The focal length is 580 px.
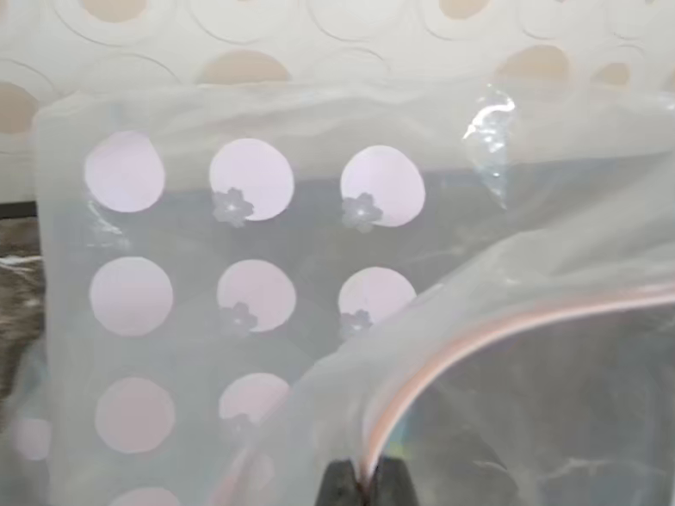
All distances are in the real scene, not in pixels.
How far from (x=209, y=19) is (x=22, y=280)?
0.280m

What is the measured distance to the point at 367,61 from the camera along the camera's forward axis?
0.596m

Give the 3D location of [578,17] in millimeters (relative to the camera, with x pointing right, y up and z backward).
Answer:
(269, 247, -606)

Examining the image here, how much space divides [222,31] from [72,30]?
0.426 ft

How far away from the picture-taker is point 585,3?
23.41 inches

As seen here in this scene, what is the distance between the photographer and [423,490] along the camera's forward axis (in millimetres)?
201

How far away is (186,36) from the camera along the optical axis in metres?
0.530

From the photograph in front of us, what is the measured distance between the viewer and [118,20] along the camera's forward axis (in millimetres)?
504

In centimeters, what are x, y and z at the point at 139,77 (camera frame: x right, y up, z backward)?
(-19.2, 16.2, -55.5)

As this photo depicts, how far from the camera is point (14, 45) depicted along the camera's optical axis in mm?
504

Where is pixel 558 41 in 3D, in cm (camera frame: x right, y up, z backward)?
(25.3, 22.7, -62.7)

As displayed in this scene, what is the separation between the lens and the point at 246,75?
57.8 cm

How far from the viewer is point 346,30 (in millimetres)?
561

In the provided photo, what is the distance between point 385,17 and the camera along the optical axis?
55.8cm
